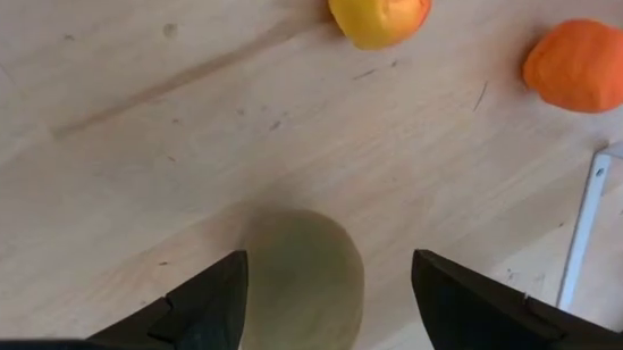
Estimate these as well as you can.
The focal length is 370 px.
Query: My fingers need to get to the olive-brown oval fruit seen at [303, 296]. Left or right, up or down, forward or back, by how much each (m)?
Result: left: 0.007; down: 0.023; forward: 0.017
